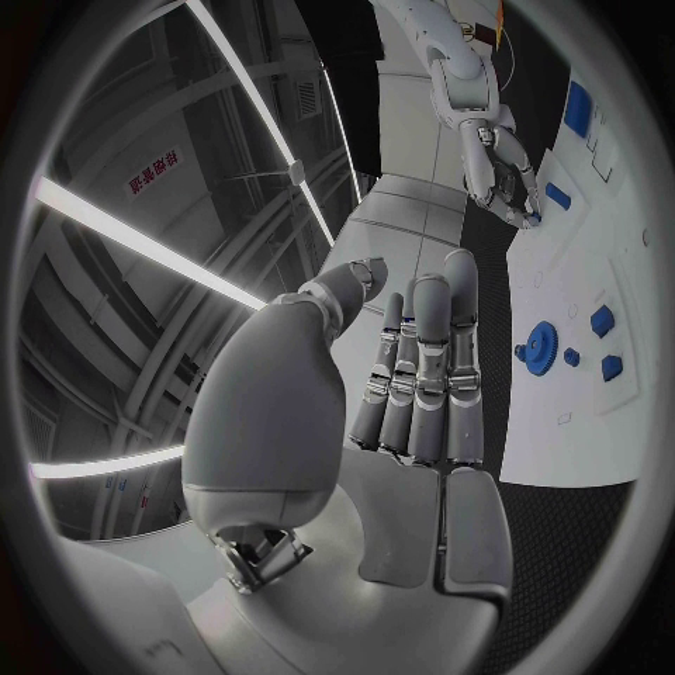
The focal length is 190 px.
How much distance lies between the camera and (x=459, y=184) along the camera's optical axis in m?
1.624

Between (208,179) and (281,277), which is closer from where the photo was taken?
(208,179)

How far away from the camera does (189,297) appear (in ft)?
5.543

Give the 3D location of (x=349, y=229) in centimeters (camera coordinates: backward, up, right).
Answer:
(-191.6, 92.1, 9.4)

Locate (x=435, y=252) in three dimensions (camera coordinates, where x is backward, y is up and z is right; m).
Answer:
(-1.532, 0.613, 0.854)

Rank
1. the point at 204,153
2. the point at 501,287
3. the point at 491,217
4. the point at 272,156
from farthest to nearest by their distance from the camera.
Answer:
the point at 272,156 > the point at 204,153 > the point at 491,217 > the point at 501,287

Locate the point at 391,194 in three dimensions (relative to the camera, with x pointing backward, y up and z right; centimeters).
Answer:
(-221.1, 151.5, 67.7)

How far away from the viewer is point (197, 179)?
4.667ft

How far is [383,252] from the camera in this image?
65.19 inches

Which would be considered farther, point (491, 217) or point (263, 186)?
point (263, 186)

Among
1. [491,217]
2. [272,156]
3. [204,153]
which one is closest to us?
[491,217]

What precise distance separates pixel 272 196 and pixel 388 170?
1705mm

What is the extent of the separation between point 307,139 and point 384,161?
5.948ft

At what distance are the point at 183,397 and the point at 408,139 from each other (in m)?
3.602

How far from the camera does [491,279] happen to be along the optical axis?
0.416 metres

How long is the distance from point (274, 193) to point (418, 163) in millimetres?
2036

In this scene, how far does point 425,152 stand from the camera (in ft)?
4.985

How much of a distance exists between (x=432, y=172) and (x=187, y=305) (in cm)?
296.1

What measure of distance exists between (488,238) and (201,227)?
2.448 m

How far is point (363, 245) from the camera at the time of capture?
1.769 m

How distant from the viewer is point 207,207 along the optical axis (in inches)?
64.14

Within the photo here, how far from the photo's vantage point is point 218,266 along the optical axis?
1.807 meters

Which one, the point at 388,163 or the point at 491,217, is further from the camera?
the point at 388,163
